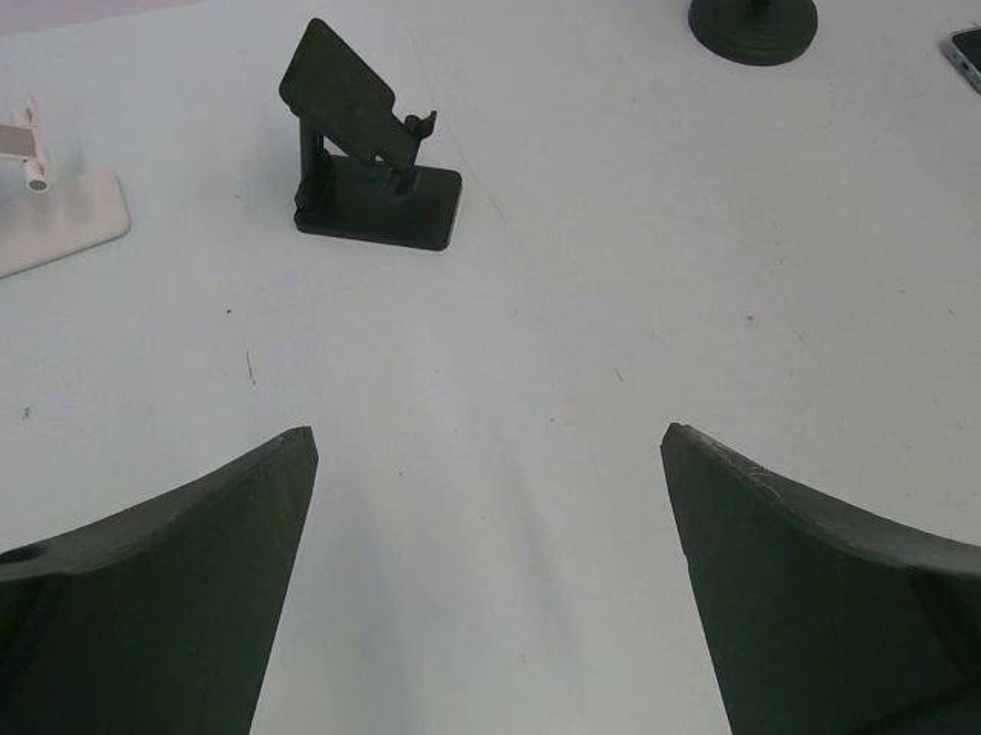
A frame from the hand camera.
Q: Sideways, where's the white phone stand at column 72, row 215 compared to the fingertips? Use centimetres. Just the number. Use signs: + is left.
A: 30.4
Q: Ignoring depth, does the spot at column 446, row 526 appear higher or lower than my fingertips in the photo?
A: lower
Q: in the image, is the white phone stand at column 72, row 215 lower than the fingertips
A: no
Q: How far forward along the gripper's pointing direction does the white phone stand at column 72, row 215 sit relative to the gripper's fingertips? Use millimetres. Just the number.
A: 281
